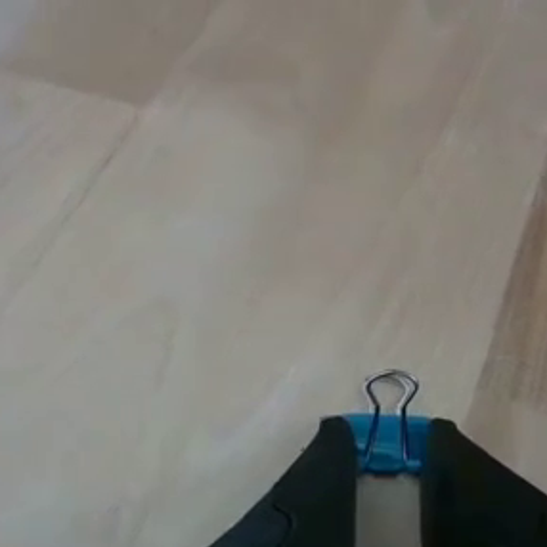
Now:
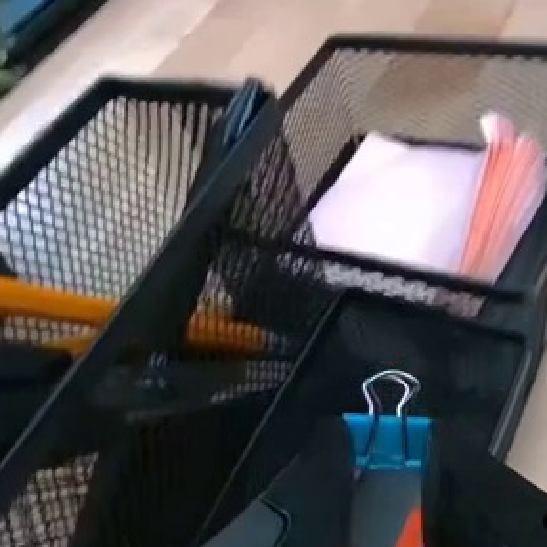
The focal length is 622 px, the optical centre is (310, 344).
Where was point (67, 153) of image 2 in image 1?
out of view
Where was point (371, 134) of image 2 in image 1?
out of view
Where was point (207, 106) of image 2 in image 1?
out of view
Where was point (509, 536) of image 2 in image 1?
on the gripper
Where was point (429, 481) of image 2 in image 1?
on the gripper
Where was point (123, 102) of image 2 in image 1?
out of view
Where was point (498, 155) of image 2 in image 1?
out of view
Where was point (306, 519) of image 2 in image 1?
on the gripper
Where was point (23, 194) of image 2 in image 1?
out of view
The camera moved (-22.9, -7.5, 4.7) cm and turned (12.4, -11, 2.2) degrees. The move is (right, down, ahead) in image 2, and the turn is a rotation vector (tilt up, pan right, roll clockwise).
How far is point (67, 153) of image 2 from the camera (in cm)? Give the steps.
Match in image 1: out of view, so can't triangulate
Depth ≈ 13.9 cm
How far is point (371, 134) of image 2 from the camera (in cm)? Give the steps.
Match in image 1: out of view, so can't triangulate
Depth ≈ 25.4 cm
